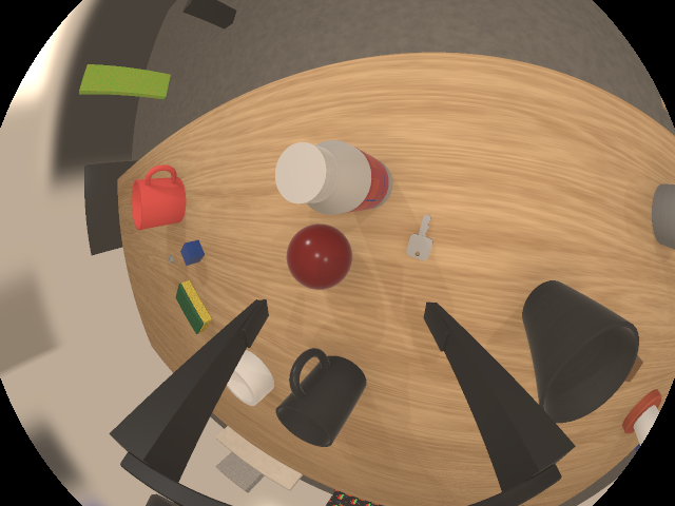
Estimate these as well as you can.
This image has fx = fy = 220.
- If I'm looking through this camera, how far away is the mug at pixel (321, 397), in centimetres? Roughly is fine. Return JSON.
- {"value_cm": 18}
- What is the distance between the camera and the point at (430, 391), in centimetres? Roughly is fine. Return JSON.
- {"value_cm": 20}
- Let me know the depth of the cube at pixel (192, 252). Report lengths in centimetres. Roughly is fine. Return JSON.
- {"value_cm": 31}
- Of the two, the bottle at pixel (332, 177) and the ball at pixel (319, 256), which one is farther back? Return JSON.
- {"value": "ball"}
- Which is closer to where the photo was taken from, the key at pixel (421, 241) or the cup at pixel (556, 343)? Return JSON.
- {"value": "cup"}
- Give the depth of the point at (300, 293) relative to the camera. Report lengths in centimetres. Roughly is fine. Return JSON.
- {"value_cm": 25}
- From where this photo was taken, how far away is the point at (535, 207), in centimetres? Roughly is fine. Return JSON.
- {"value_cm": 13}
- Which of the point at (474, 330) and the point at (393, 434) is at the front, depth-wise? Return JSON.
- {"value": "point at (474, 330)"}
